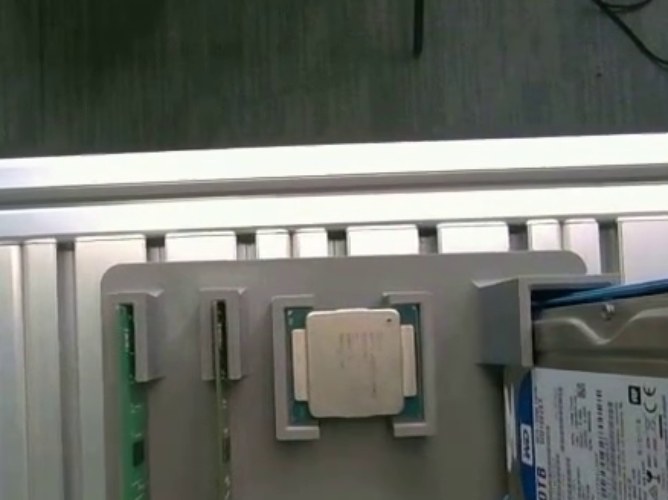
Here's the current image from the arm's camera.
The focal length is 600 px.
1. I need the square silver processor chip at the blue-and-white label. Do I move it left or right in the picture?
[a] right
[b] left
a
2. The blue-and-white label stays where it is. Does the square silver processor chip need to move up or down in the image to get there?
[a] down
[b] up
a
3. For grasp planning: is the width of the square silver processor chip more than 89 millimetres?
[a] No
[b] Yes
a
